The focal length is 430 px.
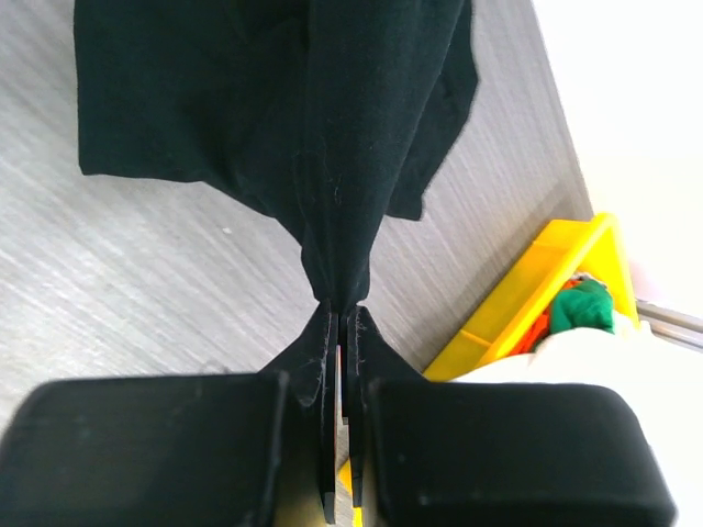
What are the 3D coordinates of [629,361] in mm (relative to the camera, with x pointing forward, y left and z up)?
(364, -236, -84)

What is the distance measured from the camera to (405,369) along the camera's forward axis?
0.09 meters

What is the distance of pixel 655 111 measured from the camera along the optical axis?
0.37 metres

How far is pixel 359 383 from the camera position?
79 millimetres

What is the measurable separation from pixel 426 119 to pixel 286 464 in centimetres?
32.5

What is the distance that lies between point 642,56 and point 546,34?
82 mm

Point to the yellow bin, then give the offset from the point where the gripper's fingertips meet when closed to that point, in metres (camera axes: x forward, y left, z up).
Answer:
[527,298], offset (0.245, -0.163, -0.014)

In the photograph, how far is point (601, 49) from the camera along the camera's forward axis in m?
0.37

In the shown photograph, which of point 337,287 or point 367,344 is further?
point 337,287

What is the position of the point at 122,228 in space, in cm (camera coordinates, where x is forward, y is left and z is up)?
(23.8, 12.9, 1.9)

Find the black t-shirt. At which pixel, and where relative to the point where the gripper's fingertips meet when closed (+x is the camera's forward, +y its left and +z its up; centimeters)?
[287, 99], offset (8.9, 3.4, 10.9)

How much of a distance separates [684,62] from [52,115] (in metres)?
0.43

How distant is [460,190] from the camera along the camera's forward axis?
0.38 metres

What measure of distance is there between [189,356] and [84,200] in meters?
0.11

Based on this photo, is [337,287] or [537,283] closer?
[337,287]

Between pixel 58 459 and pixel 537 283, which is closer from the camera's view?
pixel 58 459

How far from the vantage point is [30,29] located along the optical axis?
0.20 m

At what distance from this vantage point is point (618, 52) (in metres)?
0.36

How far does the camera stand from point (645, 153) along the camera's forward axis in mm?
410
